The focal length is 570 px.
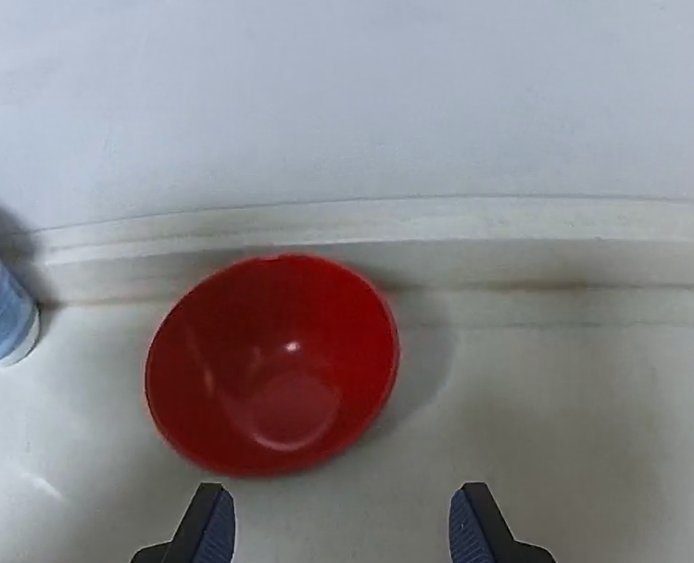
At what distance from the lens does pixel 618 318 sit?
0.319 m

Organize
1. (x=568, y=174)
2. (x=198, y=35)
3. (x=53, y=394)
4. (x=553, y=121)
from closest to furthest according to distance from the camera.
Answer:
1. (x=198, y=35)
2. (x=553, y=121)
3. (x=568, y=174)
4. (x=53, y=394)

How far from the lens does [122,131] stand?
0.921 ft

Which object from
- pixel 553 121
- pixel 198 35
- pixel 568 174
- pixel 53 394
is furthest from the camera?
pixel 53 394

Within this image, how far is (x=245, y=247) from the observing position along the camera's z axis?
0.331 meters

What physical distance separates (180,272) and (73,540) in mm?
174

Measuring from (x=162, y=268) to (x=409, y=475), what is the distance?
0.195m

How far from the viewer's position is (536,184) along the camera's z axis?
29.8 centimetres

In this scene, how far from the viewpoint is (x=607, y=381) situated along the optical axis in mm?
293

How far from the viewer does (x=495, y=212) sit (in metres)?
0.312

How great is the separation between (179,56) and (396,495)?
237 mm

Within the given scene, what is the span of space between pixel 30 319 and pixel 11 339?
0.065 ft

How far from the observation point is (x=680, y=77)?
0.233 meters

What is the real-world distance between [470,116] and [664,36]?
0.106m

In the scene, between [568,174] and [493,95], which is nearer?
[493,95]

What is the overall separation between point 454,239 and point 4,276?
0.915ft

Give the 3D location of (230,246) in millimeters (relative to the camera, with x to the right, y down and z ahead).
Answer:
(-69, -21, 332)

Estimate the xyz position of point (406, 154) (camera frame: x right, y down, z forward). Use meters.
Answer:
(0.030, -0.066, 0.290)

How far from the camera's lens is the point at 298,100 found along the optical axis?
0.266 m

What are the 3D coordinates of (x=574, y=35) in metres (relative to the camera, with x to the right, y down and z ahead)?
(0.102, -0.113, 0.227)

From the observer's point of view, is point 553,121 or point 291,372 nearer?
point 553,121

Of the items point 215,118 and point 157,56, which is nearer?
point 157,56

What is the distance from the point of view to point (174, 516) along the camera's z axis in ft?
0.885
